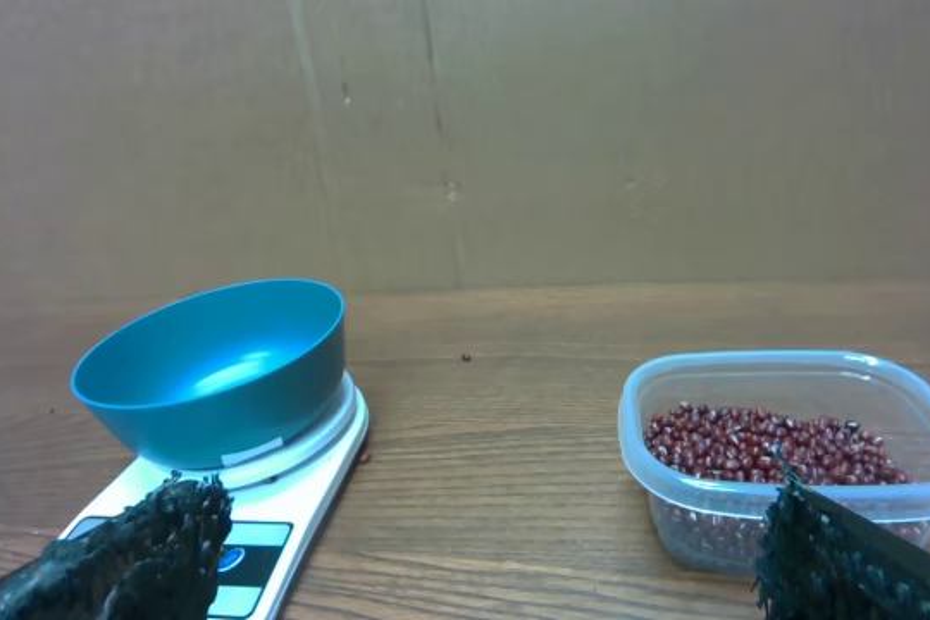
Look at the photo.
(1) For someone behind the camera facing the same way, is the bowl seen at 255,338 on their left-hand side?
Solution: Yes.
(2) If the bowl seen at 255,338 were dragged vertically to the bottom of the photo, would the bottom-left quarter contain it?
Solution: Yes.
